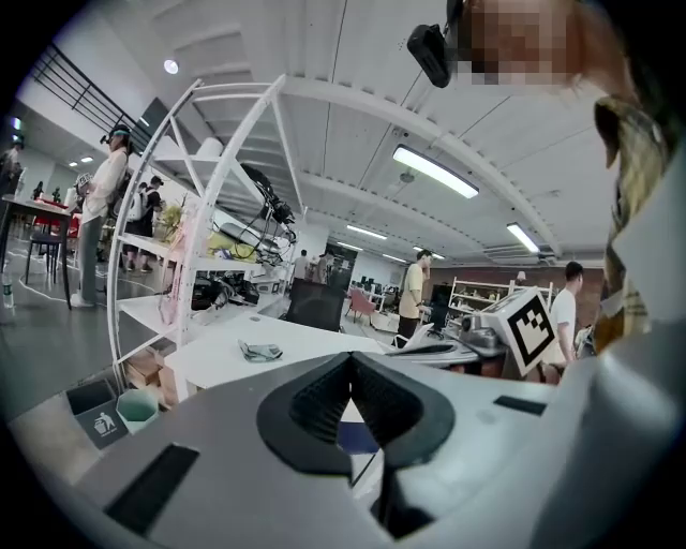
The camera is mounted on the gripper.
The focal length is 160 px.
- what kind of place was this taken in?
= It's a large indoor workspace, like an open office or lab.
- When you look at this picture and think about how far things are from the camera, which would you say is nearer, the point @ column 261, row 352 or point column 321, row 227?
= point @ column 261, row 352
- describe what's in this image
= A fisheye view past a black gripper shows a white table with a crumpled cloth on it, a cluttered white shelf, and several people around a large open room.
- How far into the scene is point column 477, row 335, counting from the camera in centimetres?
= 14.9
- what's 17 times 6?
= 17 times 6 is 102.
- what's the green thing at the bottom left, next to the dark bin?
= a green trash bin
